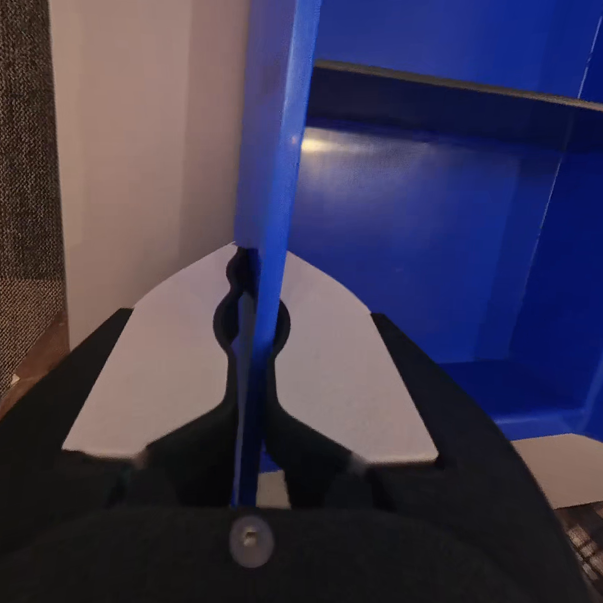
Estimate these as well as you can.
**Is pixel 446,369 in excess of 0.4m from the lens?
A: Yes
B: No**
B

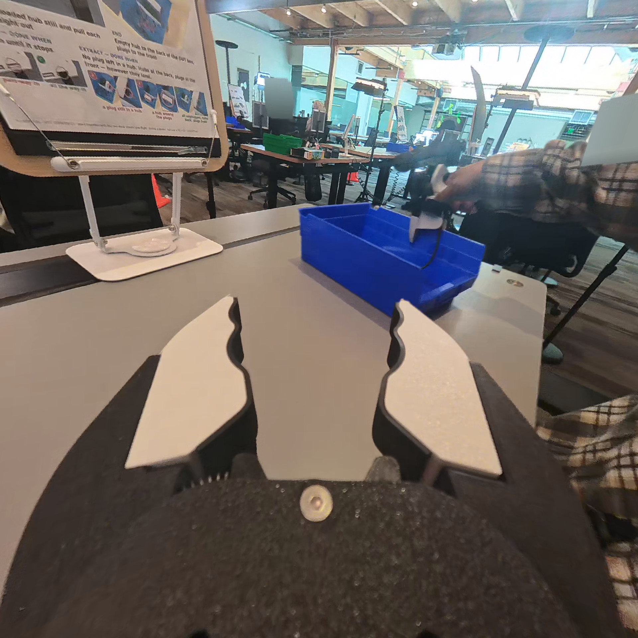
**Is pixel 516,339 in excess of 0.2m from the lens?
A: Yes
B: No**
A

